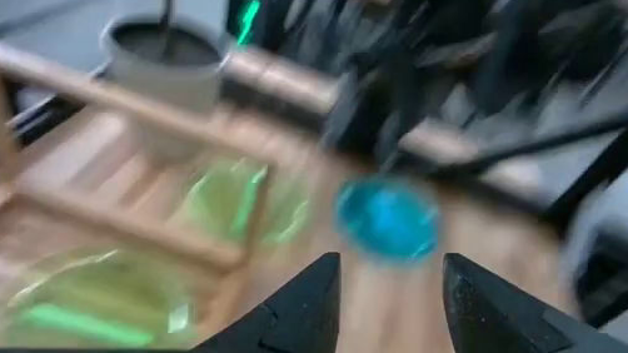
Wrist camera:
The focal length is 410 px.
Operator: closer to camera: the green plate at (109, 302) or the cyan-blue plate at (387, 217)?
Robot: The green plate is closer.
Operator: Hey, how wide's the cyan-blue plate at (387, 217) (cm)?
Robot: Approximately 15.7 centimetres.
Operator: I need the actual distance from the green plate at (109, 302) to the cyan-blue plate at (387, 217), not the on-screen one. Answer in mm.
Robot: Best guess: 354 millimetres.
